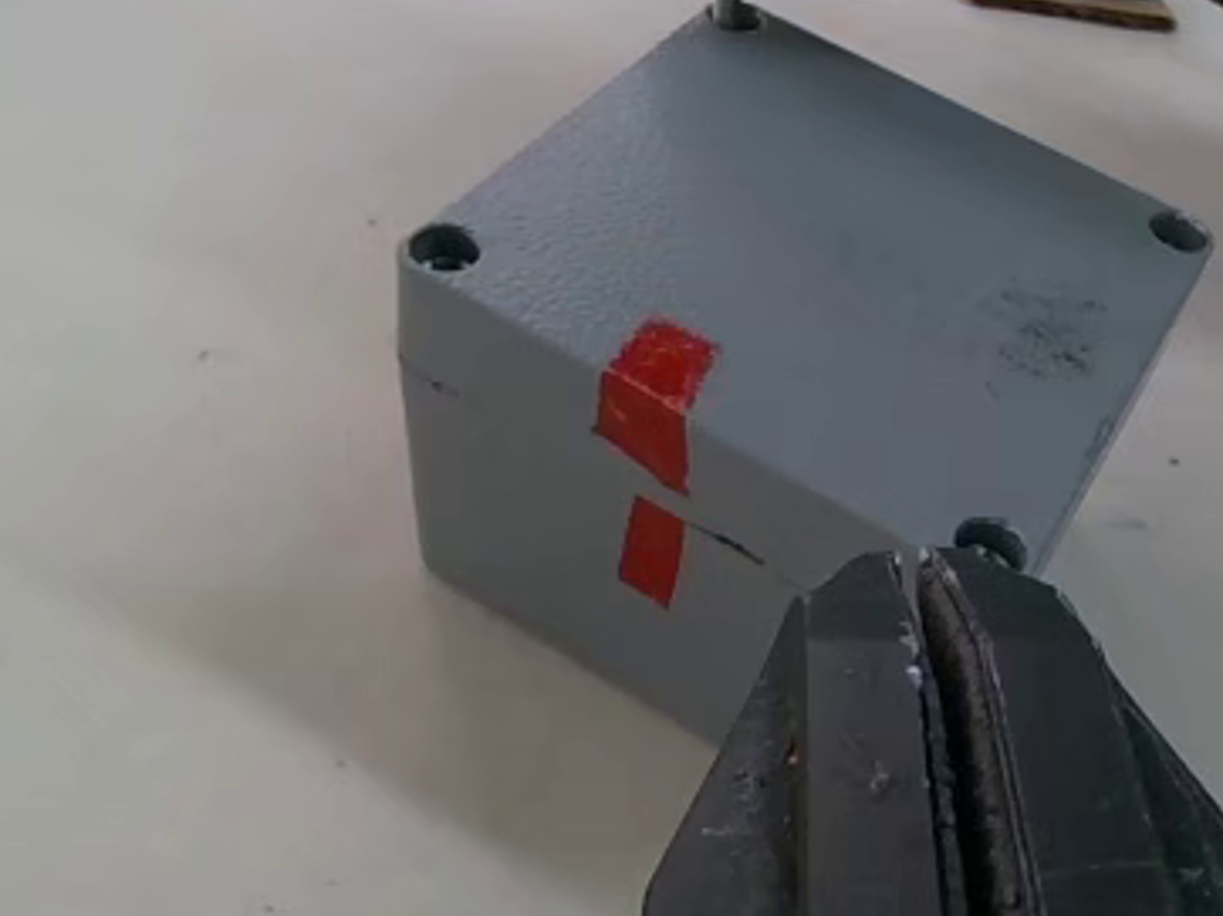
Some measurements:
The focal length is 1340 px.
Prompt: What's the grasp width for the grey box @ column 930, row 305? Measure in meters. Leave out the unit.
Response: 0.077

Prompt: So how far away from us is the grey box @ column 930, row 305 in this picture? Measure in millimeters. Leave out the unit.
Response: 155

